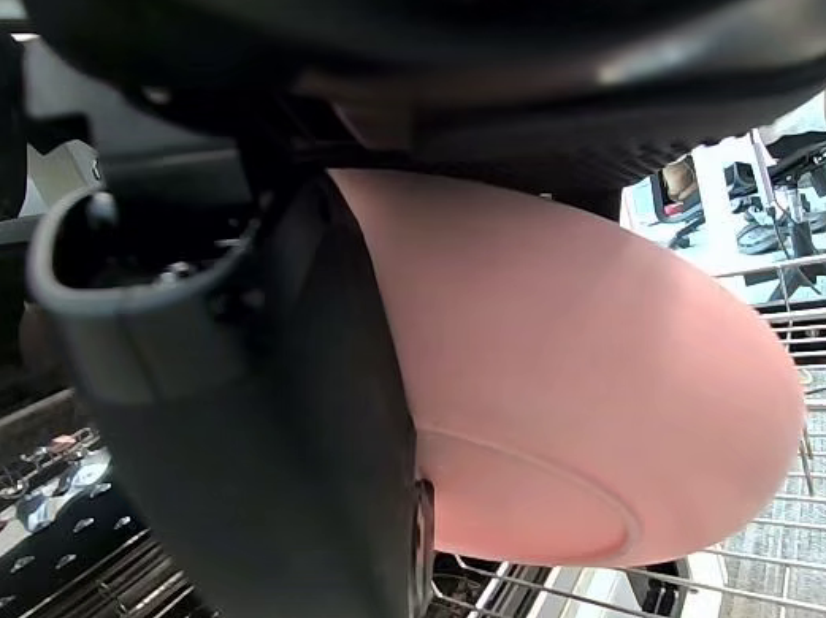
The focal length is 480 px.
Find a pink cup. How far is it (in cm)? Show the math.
Pixel: (595, 408)
Edge pixels: (408, 391), (740, 299)
Span in pixels = sqrt((740 - 408)^2 + (391 - 299)^2) = 345 px
True span: about 6.6 cm
Depth = focal length * true span / span in pixels = 480 * 6.6 / 345 = 9.2 cm
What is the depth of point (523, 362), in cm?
8.5
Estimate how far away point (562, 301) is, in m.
0.08
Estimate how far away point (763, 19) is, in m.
0.04
